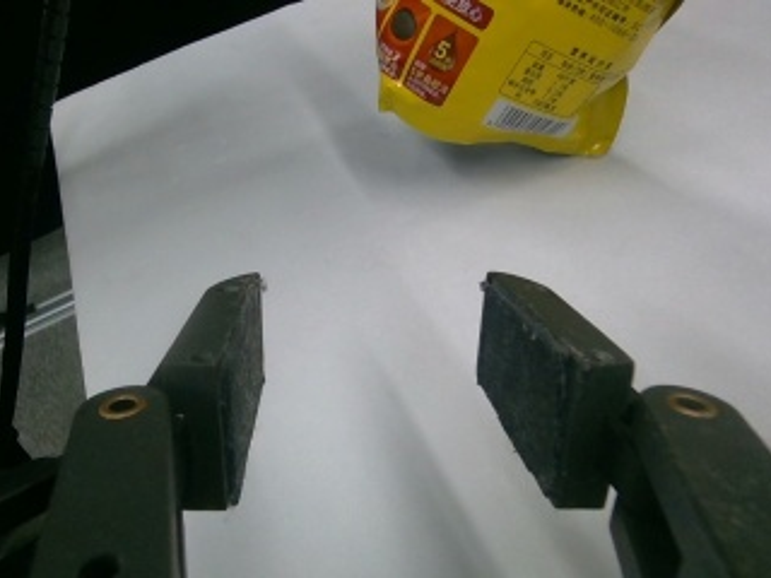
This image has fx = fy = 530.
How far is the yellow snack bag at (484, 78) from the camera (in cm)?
18.5
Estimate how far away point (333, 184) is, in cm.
23.7
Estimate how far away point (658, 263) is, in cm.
17.3
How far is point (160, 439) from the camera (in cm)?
6.2
